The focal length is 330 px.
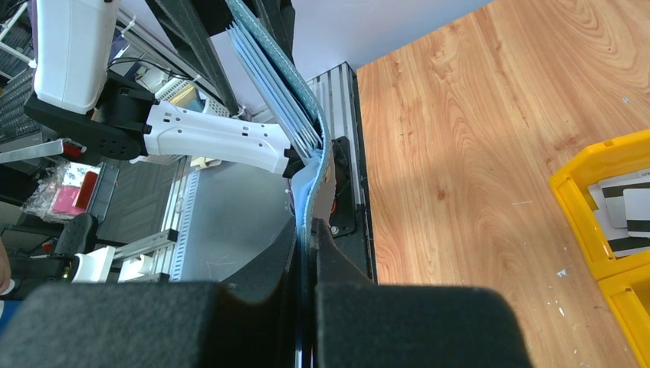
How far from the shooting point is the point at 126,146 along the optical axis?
421 millimetres

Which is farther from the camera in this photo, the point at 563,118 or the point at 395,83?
the point at 395,83

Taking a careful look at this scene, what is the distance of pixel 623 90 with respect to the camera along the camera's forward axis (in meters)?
0.41

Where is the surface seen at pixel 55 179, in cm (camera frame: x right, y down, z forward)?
(-257.0, -2.9, 315.0)

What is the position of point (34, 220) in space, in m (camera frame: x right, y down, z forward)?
(-2.609, 0.349, 2.967)

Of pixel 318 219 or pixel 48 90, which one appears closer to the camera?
pixel 318 219

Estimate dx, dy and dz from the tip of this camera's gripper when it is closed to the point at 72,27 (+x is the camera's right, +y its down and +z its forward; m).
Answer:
(-0.222, -0.161, 0.150)

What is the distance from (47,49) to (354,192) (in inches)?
17.22

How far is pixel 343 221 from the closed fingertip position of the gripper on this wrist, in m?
0.41

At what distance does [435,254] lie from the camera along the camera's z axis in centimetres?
45.3

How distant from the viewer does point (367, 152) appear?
598 mm

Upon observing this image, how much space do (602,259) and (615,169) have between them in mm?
106

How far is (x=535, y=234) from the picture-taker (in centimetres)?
39.6

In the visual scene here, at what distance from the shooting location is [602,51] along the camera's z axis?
1.456 feet

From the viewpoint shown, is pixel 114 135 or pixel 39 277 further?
pixel 39 277

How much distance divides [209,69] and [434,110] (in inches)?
18.32

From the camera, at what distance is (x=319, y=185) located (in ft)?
0.45

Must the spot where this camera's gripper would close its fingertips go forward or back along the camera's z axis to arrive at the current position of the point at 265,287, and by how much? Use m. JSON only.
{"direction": "back", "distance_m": 0.079}

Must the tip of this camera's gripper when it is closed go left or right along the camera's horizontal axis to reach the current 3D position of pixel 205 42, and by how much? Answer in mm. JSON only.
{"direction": "left", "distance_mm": 52}

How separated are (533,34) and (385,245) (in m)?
0.40

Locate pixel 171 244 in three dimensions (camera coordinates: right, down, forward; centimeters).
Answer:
(-37.3, 15.4, 81.4)

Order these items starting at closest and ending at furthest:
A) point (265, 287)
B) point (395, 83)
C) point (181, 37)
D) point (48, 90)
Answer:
1. point (265, 287)
2. point (181, 37)
3. point (48, 90)
4. point (395, 83)

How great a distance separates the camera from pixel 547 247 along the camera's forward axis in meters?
0.39

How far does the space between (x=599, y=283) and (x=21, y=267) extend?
1.12 metres

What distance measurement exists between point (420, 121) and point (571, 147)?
0.715 feet

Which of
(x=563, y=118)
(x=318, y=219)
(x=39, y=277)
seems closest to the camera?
(x=318, y=219)

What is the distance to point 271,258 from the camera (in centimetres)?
9.5
